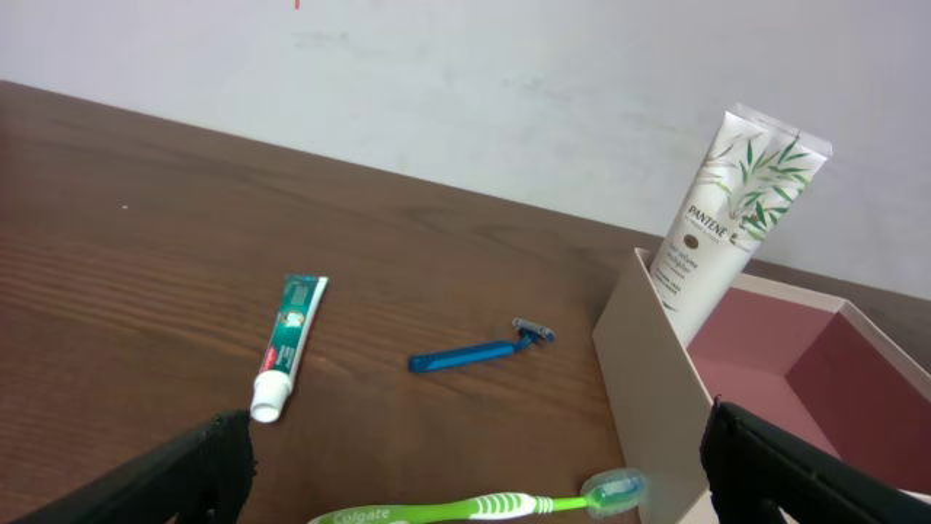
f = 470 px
If the gripper pushed the tube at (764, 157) sideways away from itself, which way would the tube slide, right or left, from the camera's view?
A. right
B. left
A. right

Is a rightward sweep from the image centre the one that risks meeting the tube?
A. yes
B. no
A. yes

